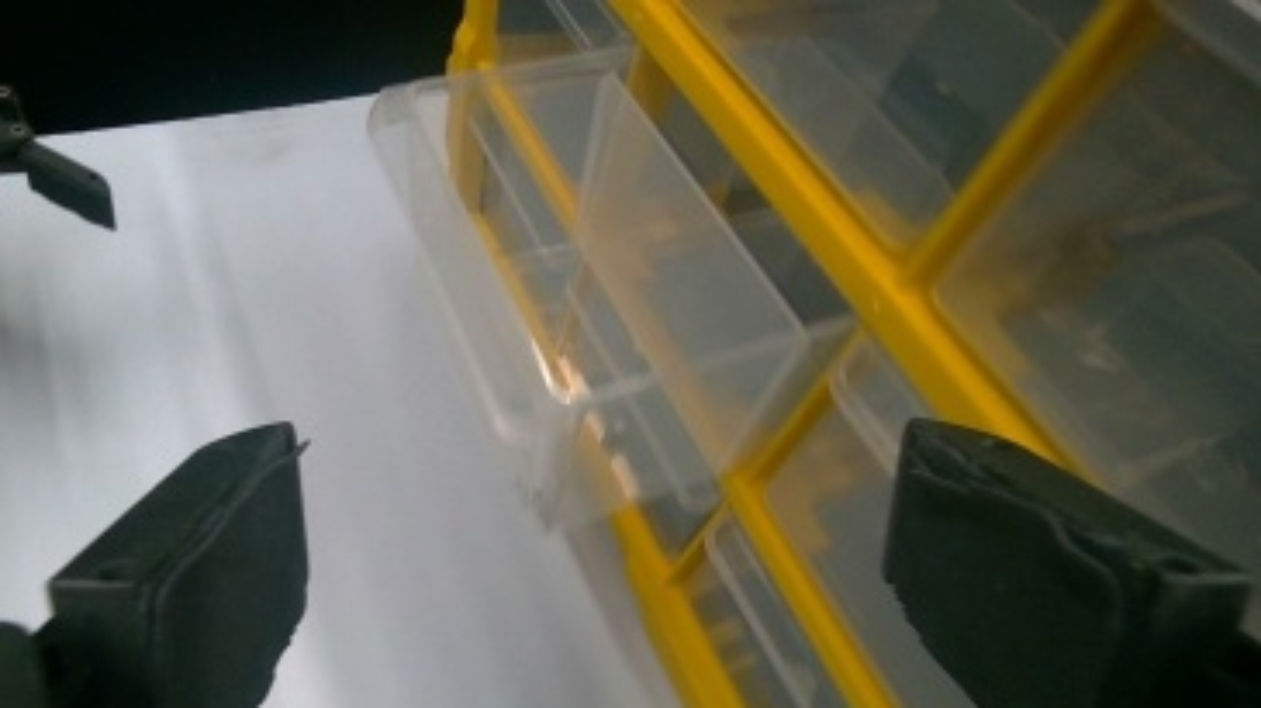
The object referred to as the organiser seen at <637, 343> is roughly 0.156 metres long.
